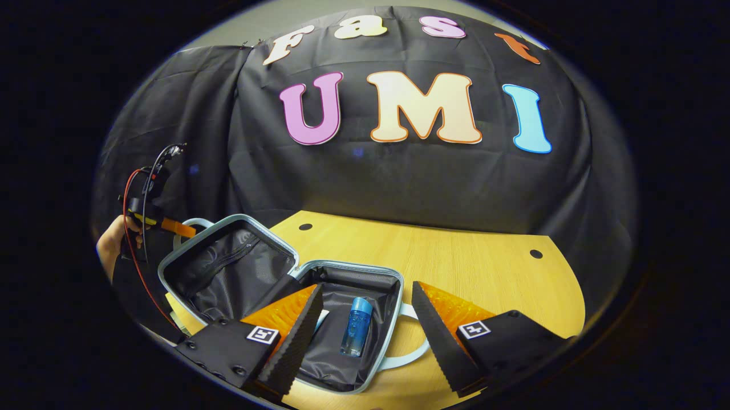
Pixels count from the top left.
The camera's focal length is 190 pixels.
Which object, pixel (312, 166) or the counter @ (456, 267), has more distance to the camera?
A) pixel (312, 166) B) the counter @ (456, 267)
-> A)
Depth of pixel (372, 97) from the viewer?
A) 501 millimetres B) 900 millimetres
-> A)
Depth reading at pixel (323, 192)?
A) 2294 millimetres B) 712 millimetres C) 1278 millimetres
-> B)
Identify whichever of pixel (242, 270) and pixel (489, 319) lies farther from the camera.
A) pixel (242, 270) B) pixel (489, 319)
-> A)
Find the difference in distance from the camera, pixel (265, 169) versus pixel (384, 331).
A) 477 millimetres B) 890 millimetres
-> A)
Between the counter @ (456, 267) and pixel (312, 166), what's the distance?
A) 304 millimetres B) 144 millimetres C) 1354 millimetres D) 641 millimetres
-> D)
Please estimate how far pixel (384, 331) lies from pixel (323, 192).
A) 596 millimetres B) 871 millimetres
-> A)
